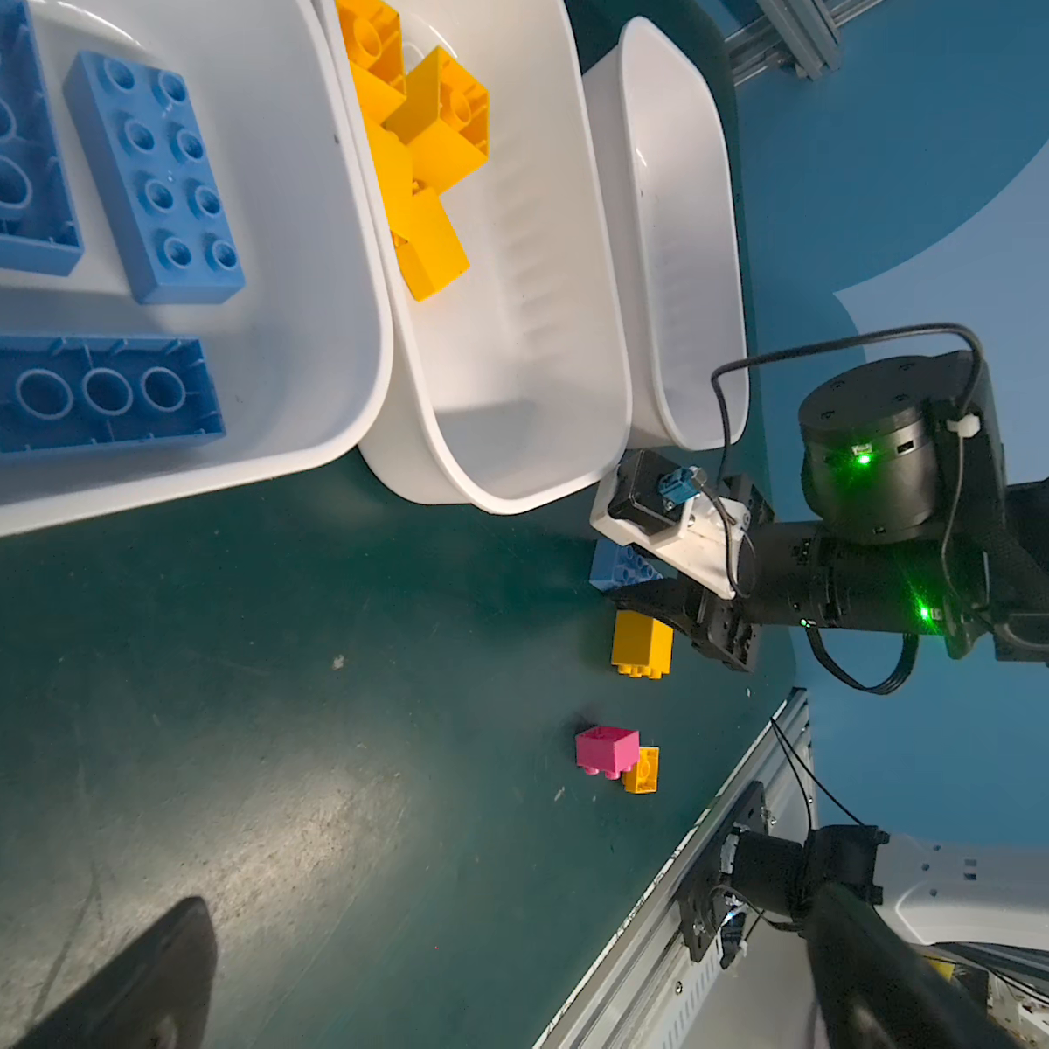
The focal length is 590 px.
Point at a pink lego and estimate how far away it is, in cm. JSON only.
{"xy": [607, 748], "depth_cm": 38.2}
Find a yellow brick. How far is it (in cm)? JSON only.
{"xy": [438, 121], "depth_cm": 25.1}
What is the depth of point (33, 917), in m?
0.181
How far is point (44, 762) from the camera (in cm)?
18.3
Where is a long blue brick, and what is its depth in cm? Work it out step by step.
Location: (129, 103)
Endpoints: (99, 194), (207, 158)
Apparent size = √((207 - 99)² + (194 - 158)²) = 114 px
True size ≈ 3.6 cm
Depth = focal length × true size / apparent size = 590 × 3.6 / 114 = 18.6 cm
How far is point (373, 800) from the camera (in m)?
0.275
